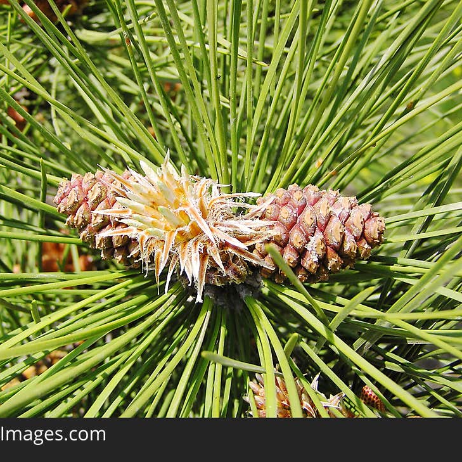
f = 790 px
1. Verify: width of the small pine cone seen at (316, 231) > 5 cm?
No
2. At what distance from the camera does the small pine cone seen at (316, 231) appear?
18.1 cm
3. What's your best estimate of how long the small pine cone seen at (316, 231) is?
3.1 cm
